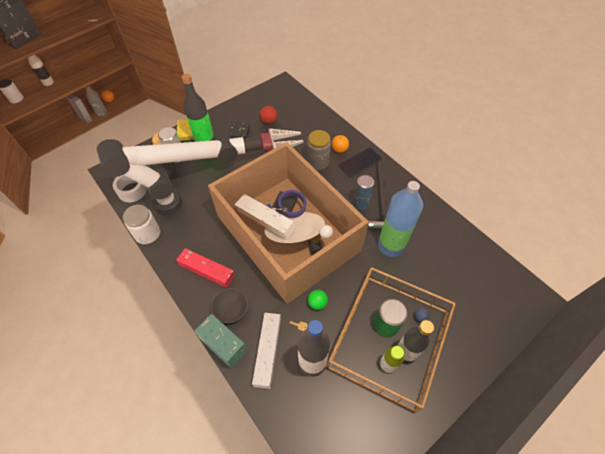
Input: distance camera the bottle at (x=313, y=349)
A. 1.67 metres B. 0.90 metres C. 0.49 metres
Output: B.
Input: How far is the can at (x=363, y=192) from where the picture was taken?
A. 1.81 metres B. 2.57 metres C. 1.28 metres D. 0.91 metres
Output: C.
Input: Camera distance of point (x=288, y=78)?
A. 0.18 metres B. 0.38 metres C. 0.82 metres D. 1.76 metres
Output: D.
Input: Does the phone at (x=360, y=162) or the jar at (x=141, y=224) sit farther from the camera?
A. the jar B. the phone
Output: B.
